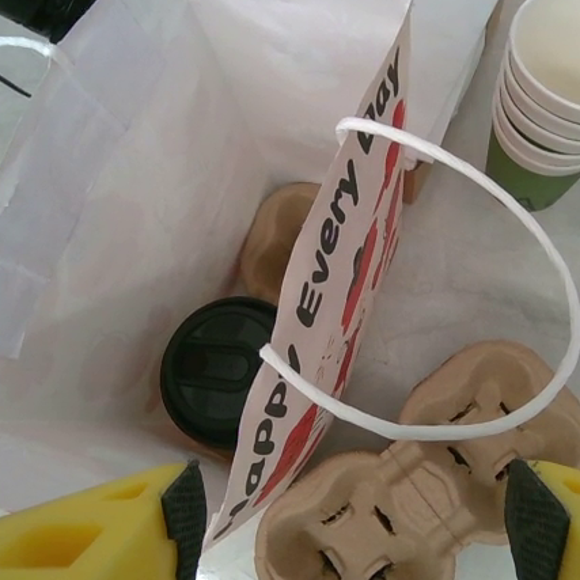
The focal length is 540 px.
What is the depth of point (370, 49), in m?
0.229
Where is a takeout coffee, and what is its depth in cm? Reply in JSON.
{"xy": [219, 372], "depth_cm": 30.8}
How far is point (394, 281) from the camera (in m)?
0.437
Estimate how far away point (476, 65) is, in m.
0.438
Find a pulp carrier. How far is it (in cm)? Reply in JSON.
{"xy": [281, 234], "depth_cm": 41.5}
